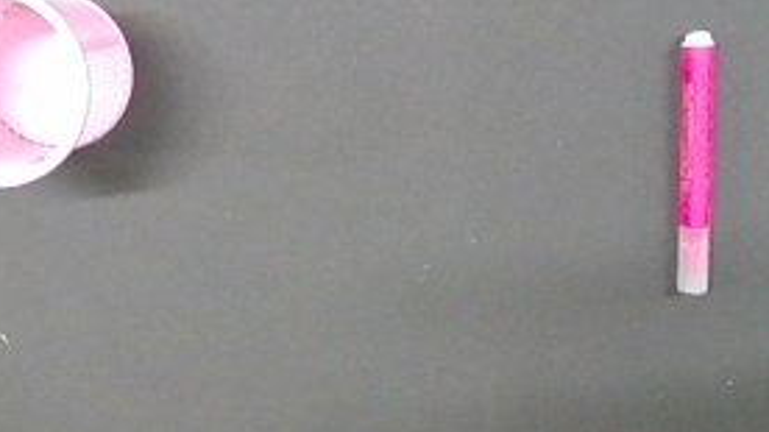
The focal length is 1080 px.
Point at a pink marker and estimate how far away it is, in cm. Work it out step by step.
Pixel: (697, 57)
Opposite edges: (694, 294), (699, 32)
Span in pixels = sqrt((699 - 694)^2 + (294 - 32)^2) = 262 px
Actual span: about 13.4 cm
Distance from the camera = focal length * actual span / span in pixels = 1080 * 13.4 / 262 = 55.2 cm
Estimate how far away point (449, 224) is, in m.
0.573
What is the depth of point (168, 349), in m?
0.605
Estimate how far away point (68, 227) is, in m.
0.589
